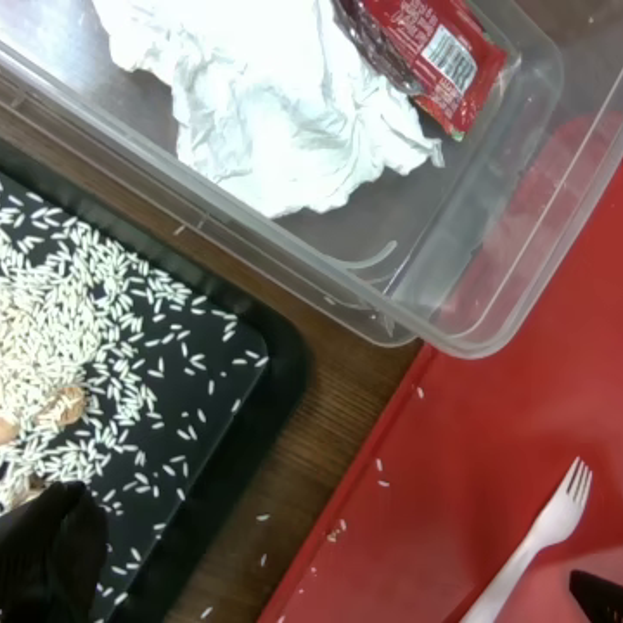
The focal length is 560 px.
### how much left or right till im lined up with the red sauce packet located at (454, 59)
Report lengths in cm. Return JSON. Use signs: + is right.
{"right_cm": 4.0}

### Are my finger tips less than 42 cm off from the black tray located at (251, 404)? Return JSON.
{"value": true}

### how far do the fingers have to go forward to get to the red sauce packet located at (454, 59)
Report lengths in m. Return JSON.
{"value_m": 0.227}

